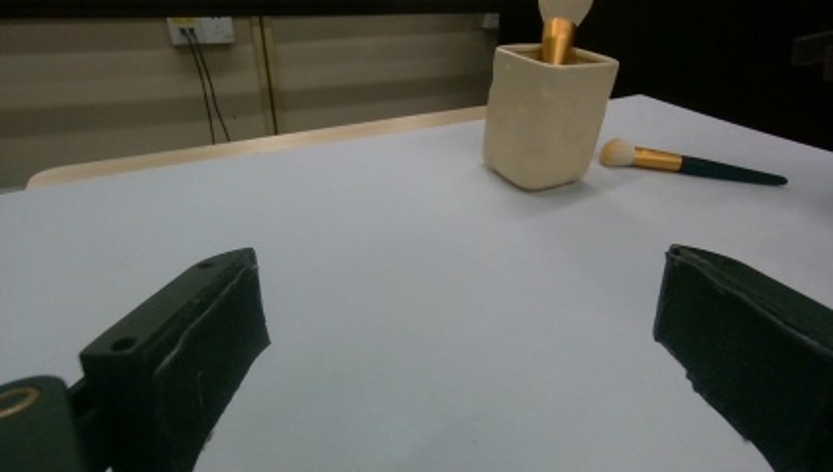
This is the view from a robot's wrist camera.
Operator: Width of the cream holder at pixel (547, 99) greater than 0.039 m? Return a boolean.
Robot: true
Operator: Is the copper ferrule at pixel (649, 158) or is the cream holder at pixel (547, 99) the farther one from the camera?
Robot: Farther: the copper ferrule
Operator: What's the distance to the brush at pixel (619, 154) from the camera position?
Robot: 43.0 cm or so.
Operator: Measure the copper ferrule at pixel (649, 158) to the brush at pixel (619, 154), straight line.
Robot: Roughly 3.0 cm.
